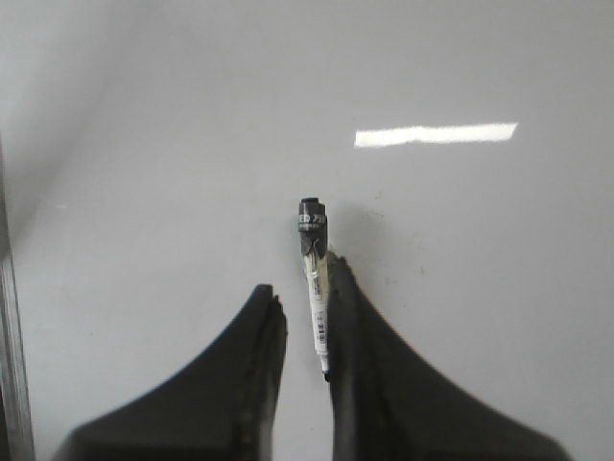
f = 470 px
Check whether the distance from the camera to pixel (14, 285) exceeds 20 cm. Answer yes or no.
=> Yes.
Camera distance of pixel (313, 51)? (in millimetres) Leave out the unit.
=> 349
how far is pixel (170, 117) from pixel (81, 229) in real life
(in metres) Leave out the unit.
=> 0.111
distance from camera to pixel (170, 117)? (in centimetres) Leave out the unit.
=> 35.6
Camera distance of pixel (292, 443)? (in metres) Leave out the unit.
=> 0.380
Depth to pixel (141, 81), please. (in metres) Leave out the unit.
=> 0.354
